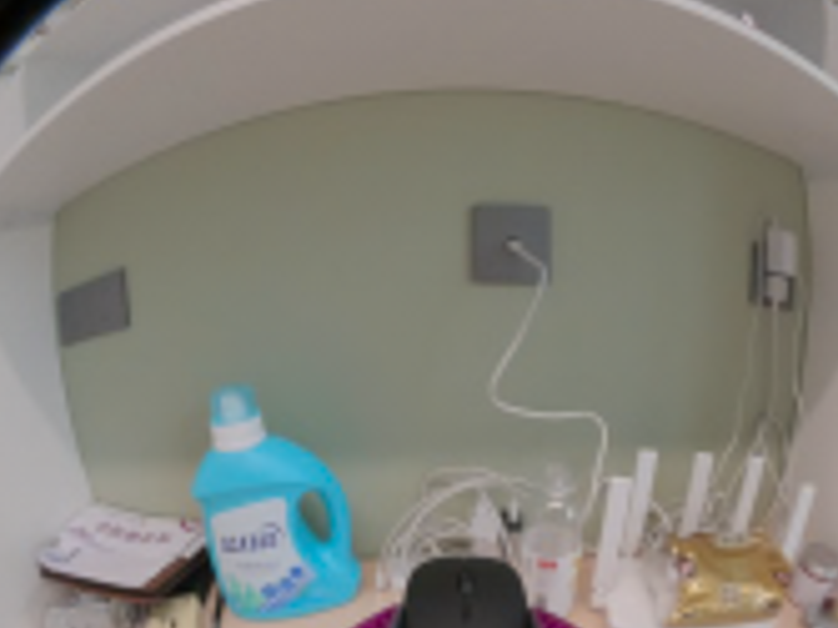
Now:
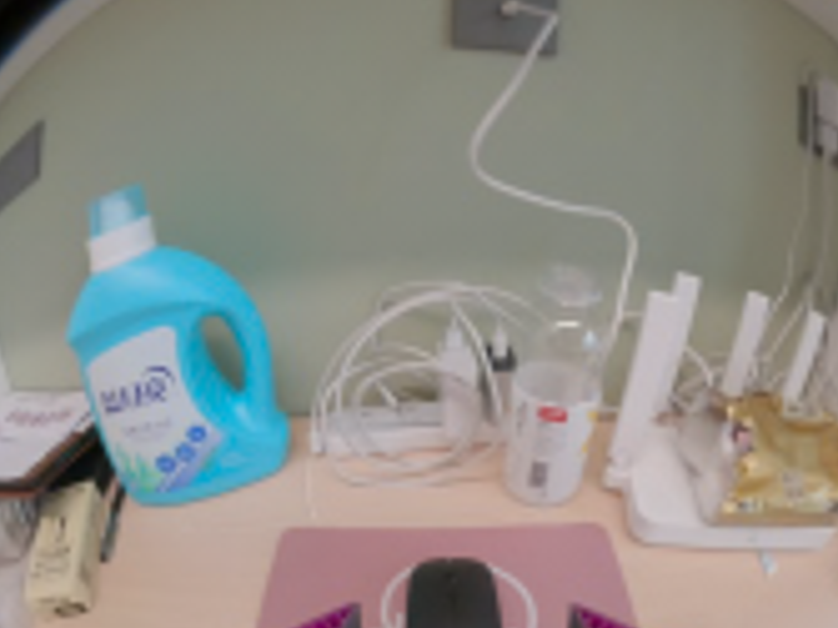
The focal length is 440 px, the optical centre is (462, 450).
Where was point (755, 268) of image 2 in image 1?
[709, 421]
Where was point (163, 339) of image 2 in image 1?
[276, 506]
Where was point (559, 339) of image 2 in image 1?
[551, 514]
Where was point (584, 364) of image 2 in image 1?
[570, 527]
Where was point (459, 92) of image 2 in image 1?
[479, 324]
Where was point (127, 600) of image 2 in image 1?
out of view
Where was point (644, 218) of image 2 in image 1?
[617, 406]
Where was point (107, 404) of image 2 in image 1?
[226, 545]
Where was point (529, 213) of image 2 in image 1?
[531, 414]
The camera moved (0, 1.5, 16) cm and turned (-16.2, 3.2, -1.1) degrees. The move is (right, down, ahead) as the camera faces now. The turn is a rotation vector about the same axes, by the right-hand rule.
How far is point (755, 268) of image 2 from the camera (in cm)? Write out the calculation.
In image 1: (709, 421)
Lens distortion: too large to triangulate
Depth by eye ≈ 36.2 cm
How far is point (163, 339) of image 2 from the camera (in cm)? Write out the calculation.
In image 1: (276, 506)
Lens distortion: too large to triangulate
Depth by eye ≈ 25.9 cm
